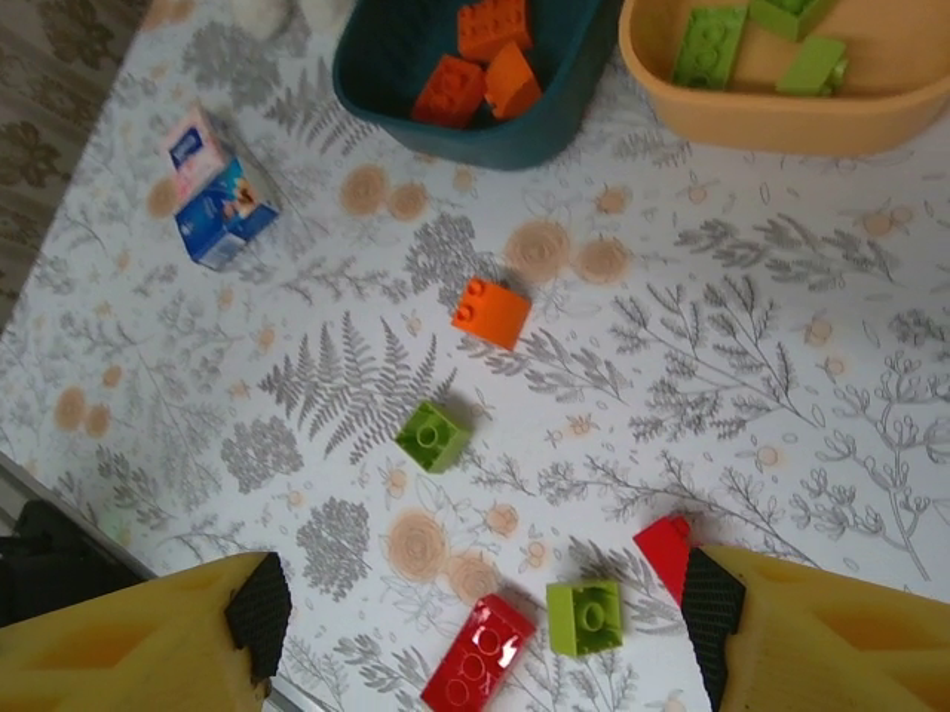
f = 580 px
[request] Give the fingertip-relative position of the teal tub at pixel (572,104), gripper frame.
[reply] Right 2.1 in, up 2.5 in and forward 11.4 in
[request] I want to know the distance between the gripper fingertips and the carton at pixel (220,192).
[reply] 17.0 in
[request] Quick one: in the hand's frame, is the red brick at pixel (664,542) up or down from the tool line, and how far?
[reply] Down 4.8 in
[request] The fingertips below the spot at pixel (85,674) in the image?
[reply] No
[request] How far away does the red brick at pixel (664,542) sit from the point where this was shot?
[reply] 10.6 in
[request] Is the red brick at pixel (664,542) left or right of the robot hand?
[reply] Right
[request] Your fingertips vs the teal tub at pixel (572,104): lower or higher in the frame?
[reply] Lower
